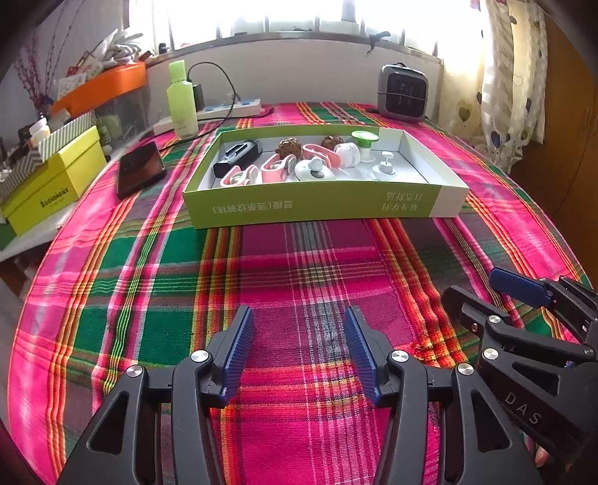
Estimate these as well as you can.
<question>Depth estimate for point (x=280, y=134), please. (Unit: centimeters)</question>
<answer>It's about 25.5 cm away.</answer>
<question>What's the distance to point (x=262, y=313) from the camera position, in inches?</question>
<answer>Around 5.1 in.</answer>
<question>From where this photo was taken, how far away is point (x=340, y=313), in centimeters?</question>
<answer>12.8 cm or so.</answer>
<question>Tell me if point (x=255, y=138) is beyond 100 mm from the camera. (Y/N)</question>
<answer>Y</answer>
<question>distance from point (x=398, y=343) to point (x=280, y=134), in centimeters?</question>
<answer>approx 25.4 cm</answer>
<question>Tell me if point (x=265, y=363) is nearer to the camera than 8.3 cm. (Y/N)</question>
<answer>N</answer>
